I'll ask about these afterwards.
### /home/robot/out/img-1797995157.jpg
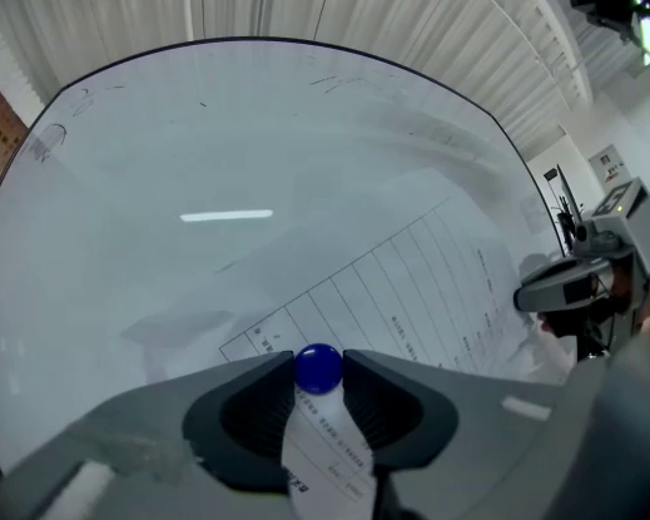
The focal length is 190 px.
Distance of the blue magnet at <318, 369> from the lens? 100mm.
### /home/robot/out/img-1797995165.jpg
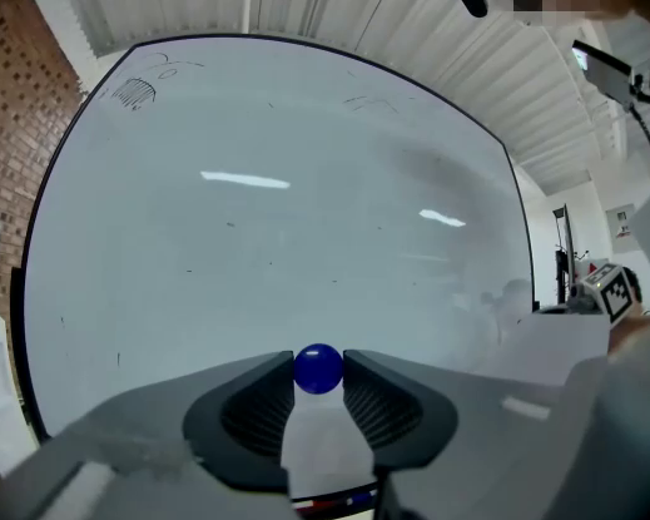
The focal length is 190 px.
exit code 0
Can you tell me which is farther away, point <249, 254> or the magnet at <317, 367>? Point <249, 254>.
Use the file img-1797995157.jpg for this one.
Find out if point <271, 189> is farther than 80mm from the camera Yep.
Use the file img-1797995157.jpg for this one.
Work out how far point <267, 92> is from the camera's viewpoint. 144mm.
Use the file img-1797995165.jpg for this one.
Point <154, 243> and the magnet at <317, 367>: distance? 217mm.
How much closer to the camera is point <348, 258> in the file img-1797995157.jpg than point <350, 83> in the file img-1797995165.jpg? 149mm.
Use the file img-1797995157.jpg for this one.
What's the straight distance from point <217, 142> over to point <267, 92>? 87mm.
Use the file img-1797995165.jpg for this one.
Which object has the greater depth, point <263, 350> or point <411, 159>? Point <411, 159>.
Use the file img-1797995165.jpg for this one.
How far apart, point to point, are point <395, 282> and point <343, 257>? 86mm.
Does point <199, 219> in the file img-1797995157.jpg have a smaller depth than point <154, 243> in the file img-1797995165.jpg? Yep.
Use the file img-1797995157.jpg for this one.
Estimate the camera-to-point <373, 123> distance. 171mm.
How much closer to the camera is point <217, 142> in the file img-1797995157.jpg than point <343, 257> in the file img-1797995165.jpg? 124mm.
